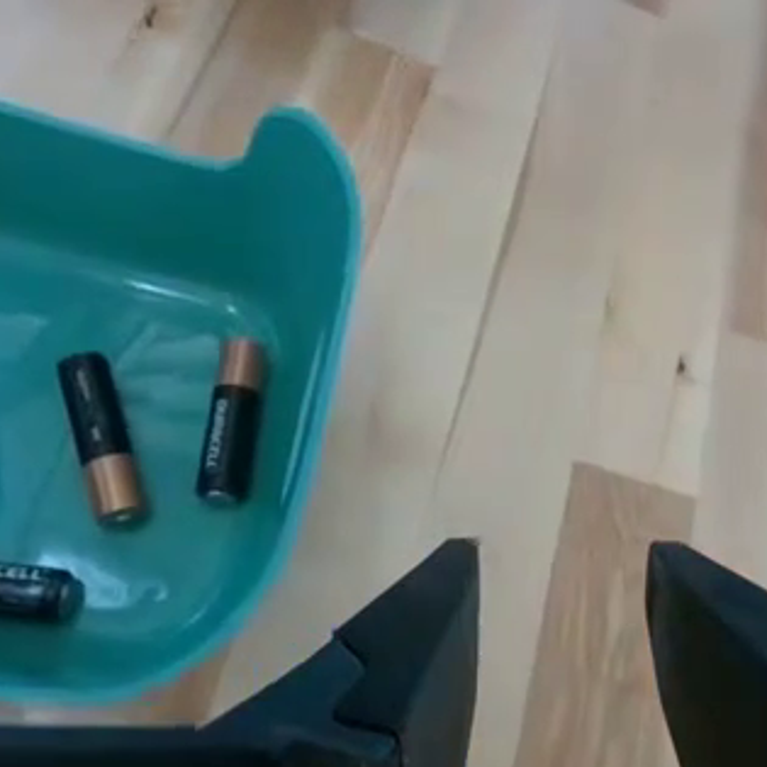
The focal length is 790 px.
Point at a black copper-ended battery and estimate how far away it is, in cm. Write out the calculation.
Position in the image: (101, 429)
Endpoints: (79, 354), (123, 523)
Apparent size = sqrt((123 - 79)^2 + (523 - 354)^2) = 175 px
Actual size: about 5.0 cm
Depth = focal length * actual size / apparent size = 790 * 5.0 / 175 = 22.6 cm
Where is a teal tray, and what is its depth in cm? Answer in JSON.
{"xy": [142, 252], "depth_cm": 24.0}
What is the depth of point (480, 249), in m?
0.287
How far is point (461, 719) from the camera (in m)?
0.090
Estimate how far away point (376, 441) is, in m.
0.252
